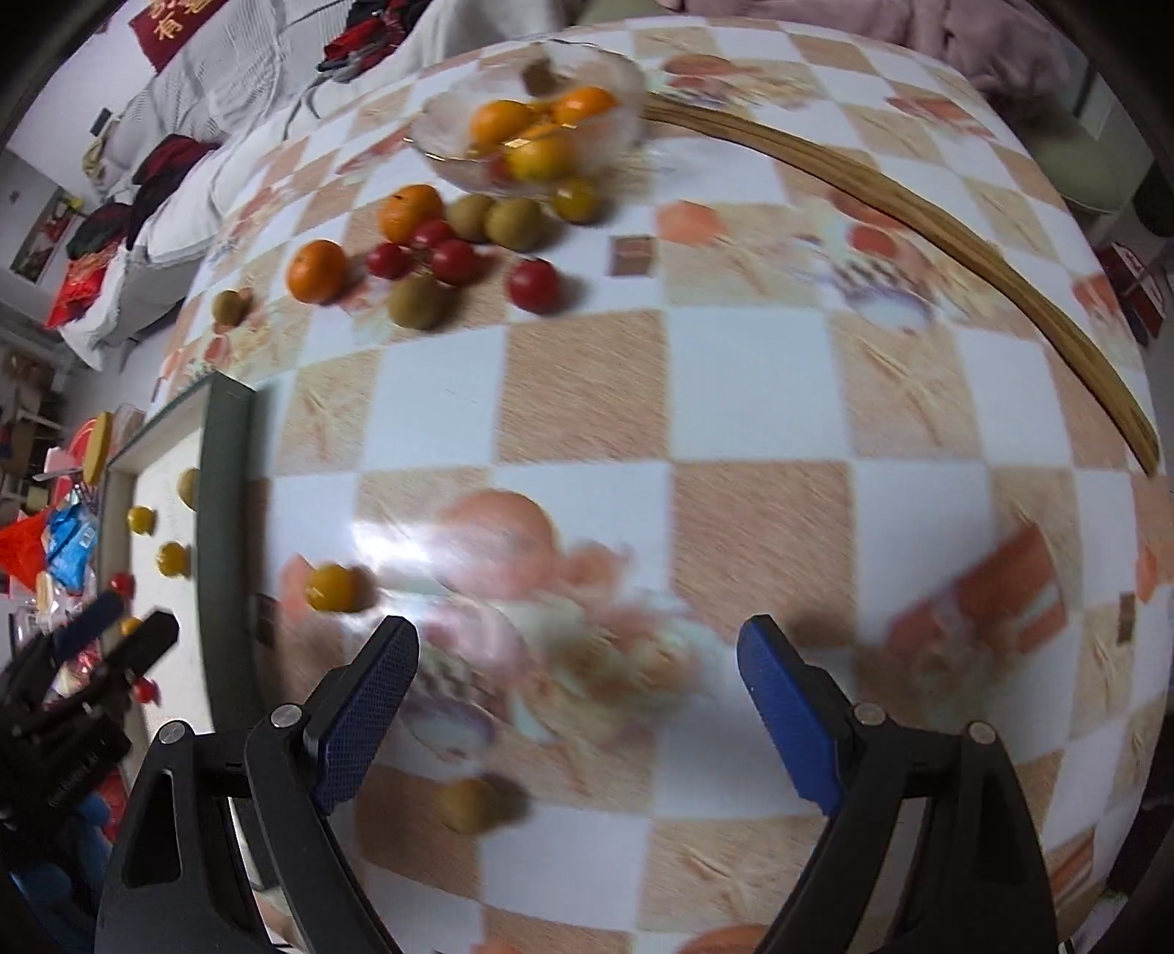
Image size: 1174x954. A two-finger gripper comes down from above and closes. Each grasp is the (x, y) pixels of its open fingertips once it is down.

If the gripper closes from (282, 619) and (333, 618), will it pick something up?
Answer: No

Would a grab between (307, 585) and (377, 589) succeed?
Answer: Yes

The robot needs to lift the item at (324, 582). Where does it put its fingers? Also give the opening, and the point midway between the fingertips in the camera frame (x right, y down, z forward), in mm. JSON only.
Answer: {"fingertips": [[340, 638], [341, 539]], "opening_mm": 43, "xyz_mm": [-101, 37, 172]}

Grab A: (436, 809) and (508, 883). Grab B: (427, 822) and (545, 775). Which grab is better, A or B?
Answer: B

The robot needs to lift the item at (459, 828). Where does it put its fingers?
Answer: [[440, 758], [520, 835]]

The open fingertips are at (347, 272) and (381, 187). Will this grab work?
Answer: No

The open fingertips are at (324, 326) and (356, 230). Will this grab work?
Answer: Yes

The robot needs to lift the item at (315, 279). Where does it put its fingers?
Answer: [[293, 320], [361, 241]]

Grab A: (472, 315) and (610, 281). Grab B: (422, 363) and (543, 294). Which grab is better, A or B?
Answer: A

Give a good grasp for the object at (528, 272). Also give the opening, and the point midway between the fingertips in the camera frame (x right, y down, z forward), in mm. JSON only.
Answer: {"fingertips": [[492, 321], [587, 272]], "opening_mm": 45, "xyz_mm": [-15, -86, 175]}

